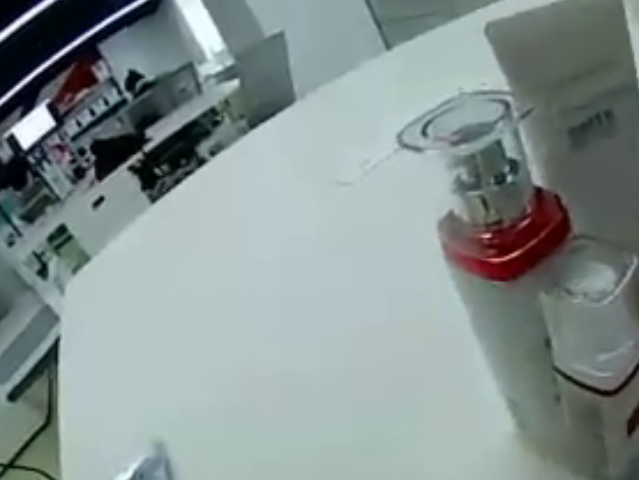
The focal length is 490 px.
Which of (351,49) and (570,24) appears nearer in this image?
(570,24)

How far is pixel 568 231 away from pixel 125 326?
57.0 cm

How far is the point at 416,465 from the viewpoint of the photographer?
0.768ft

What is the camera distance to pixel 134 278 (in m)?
0.726

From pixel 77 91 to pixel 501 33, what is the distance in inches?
232.69

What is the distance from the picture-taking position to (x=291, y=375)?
1.144ft

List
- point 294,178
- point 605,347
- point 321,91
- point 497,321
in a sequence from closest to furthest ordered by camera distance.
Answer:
point 605,347 → point 497,321 → point 294,178 → point 321,91

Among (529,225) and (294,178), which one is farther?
(294,178)

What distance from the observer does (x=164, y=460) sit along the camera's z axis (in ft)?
1.116

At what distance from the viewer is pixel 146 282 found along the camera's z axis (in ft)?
2.223

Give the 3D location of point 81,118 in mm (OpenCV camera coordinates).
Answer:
(-2588, -1403, 4741)

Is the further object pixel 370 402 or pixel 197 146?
pixel 197 146

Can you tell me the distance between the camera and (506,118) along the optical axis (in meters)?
0.132

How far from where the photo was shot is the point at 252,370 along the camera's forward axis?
377 millimetres

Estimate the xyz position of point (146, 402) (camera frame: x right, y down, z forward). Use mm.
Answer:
(-168, 143, 423)

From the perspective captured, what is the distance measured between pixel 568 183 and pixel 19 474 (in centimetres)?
288.1

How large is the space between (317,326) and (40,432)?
265.5 cm

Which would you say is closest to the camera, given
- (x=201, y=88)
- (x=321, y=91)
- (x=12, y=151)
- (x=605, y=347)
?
(x=605, y=347)

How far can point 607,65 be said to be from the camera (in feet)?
0.466

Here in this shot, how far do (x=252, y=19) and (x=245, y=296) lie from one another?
8.944 feet

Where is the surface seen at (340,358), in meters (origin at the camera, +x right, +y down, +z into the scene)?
(0.014, 0.083, 0.336)

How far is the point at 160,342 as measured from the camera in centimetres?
50.4

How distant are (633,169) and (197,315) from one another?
1.448 feet
